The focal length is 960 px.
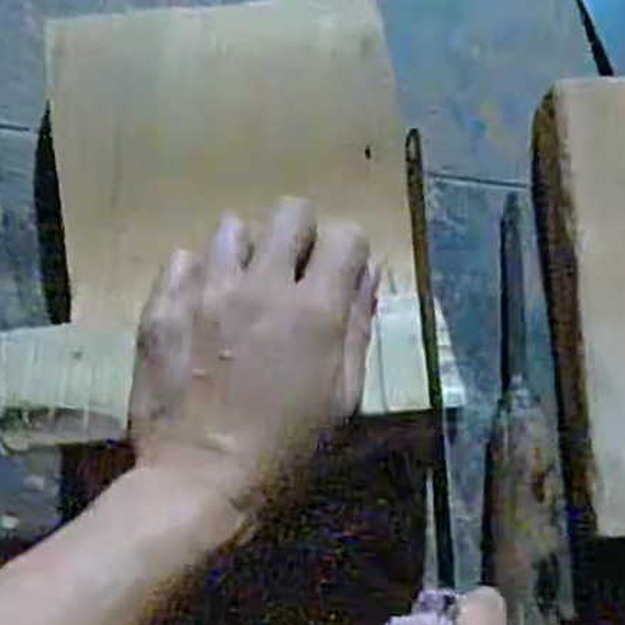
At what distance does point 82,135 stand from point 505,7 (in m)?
0.238

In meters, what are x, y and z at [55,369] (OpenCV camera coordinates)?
(-0.106, 0.024, 0.393)

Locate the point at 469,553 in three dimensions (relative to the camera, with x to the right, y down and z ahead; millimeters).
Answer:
(75, 116, 459)

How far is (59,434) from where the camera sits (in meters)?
0.391

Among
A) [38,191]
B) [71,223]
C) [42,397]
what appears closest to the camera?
[42,397]

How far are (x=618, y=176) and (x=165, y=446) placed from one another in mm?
254

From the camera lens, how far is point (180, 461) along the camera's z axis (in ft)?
1.152

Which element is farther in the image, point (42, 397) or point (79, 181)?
point (79, 181)

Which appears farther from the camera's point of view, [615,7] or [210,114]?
[615,7]

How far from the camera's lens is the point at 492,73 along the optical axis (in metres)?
0.514

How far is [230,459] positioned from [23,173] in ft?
0.706

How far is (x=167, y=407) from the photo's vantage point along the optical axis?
368 millimetres

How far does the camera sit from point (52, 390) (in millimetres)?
392

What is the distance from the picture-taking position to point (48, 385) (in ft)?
1.284

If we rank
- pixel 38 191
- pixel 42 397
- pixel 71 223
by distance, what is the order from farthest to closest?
pixel 38 191, pixel 71 223, pixel 42 397

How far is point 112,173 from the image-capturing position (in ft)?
1.450

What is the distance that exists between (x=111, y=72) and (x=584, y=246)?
0.234 meters

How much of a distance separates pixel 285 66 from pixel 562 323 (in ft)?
0.608

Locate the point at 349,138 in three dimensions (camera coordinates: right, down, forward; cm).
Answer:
(1.8, -8.2, 46.0)

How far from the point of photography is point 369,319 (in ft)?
1.298

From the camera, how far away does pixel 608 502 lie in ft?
1.444

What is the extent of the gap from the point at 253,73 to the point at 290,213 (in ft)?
0.295
